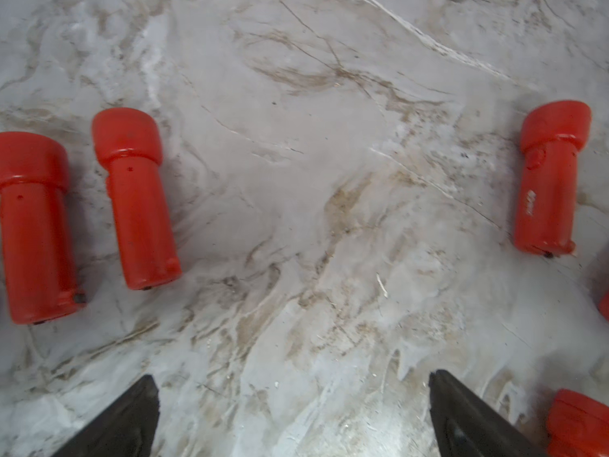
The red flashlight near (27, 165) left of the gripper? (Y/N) Y.
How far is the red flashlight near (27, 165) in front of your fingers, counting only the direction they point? Approx. 12.4 cm.
